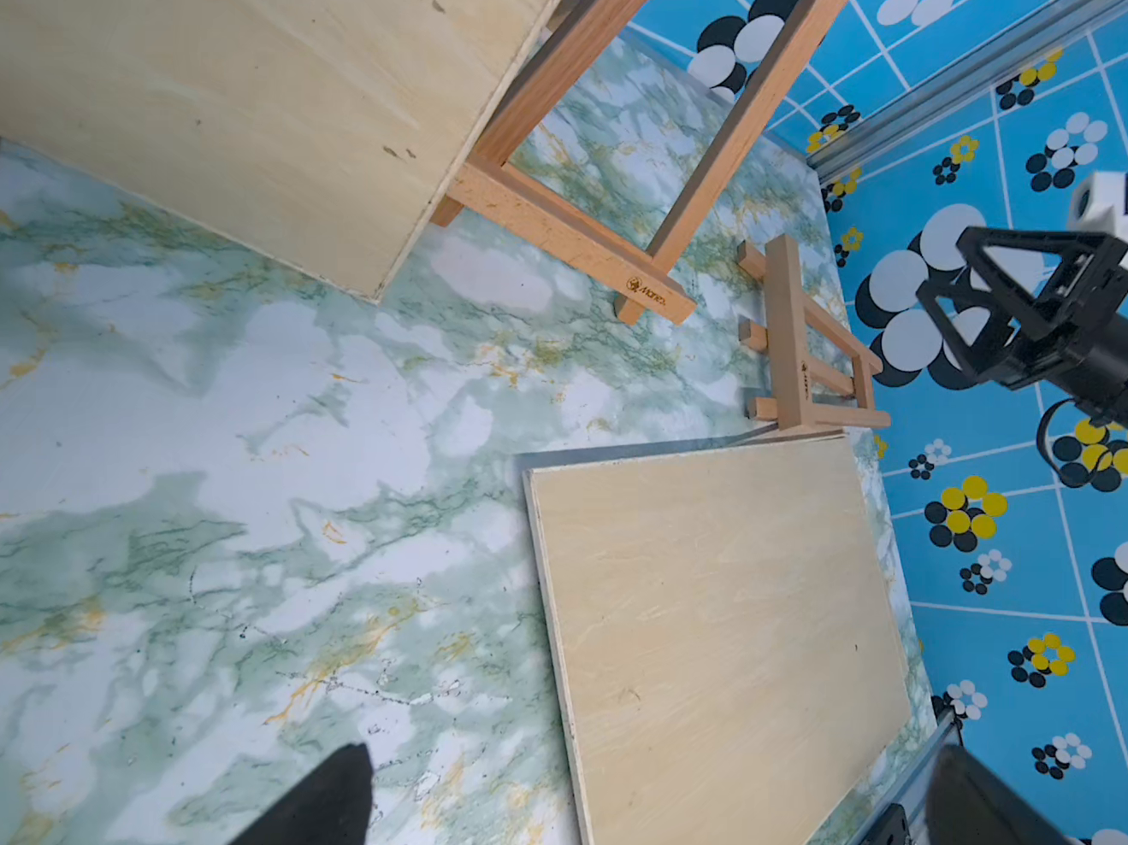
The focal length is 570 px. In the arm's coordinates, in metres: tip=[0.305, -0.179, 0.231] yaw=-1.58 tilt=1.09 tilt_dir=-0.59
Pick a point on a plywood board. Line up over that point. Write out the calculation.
Plywood board: at (722, 630)
Going straight down, the gripper lands at: (258, 724)
Error right in the picture: about 0.313 m
Error up in the picture: about 0.053 m
Picture right, in the arm's axes = (cos(yaw), sin(yaw)) = (cos(-1.58), sin(-1.58)) = (-0.009, -1.000)
Picture up, in the arm's axes = (-sin(yaw), cos(yaw)) = (1.000, -0.009)
Move = error right * picture right + error up * picture up = 0.313 * (-0.009, -1.000) + 0.053 * (1.000, -0.009) = (0.050, -0.313) m
Goal = tip + move = (0.305, -0.179) + (0.050, -0.313) = (0.355, -0.492) m
Length of the move = sqrt(0.050^2 + (-0.313)^2) = 0.317 m
Lined up already (within 0.02 m)? 0.317 >= 0.02, so no
